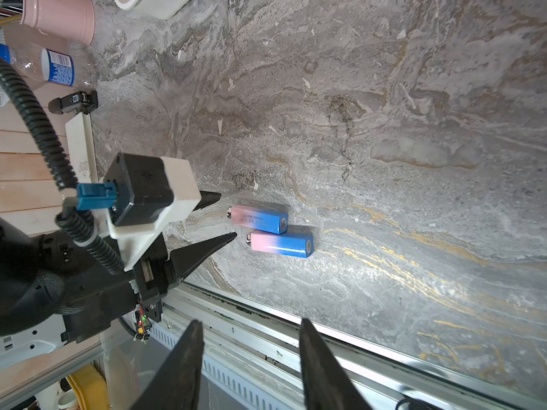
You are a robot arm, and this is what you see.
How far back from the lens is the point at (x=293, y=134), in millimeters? The point at (x=293, y=134) sits about 249 millimetres away.
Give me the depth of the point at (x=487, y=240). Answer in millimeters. Estimated at 180 millimetres.
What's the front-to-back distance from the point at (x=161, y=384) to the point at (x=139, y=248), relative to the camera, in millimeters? About 93 millimetres further away.
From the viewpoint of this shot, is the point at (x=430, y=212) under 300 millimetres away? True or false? True
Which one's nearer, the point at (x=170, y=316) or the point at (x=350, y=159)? Should be the point at (x=350, y=159).
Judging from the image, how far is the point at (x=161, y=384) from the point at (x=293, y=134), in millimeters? Around 228 millimetres, point to point.
